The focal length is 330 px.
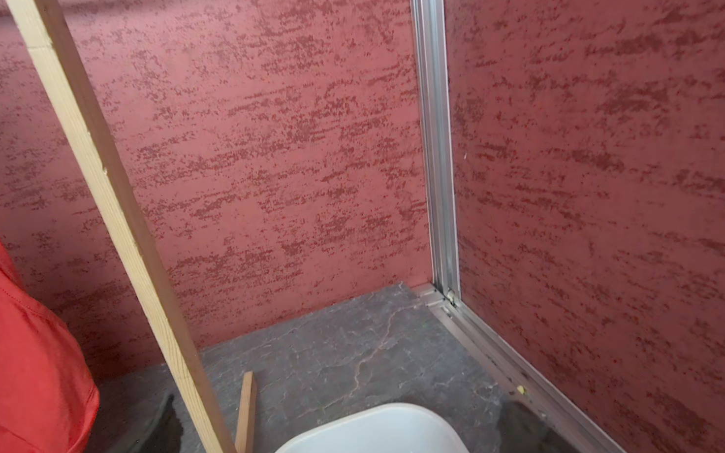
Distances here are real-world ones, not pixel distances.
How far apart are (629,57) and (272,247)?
437 millimetres

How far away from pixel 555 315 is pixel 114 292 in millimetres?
580

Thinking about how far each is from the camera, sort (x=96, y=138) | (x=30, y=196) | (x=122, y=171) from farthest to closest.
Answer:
(x=30, y=196), (x=122, y=171), (x=96, y=138)

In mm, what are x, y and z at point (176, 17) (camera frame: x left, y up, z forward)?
(224, 234, 386)

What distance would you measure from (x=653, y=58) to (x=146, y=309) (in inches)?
15.05

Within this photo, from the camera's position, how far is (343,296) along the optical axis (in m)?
0.567

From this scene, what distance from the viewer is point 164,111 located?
0.407 m

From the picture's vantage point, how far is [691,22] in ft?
0.748

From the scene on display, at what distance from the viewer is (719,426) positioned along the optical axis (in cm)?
26.5

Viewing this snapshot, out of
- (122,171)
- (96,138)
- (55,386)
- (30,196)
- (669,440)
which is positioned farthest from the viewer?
(30,196)

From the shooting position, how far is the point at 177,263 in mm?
465

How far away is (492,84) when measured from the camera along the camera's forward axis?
0.405m

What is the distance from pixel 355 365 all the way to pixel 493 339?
0.658 feet

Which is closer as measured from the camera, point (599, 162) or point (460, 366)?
point (599, 162)

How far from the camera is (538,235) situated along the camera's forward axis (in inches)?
15.45

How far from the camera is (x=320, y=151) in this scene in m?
0.488

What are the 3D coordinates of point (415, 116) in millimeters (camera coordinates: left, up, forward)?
(-79, 157, 525)

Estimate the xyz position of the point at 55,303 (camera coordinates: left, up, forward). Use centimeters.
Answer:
(43.3, -10.1, 42.7)

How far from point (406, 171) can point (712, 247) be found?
0.356 m

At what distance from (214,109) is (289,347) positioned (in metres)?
0.327

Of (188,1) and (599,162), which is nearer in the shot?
(599,162)

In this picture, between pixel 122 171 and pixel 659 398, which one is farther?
pixel 659 398

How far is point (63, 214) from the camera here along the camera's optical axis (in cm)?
40.1
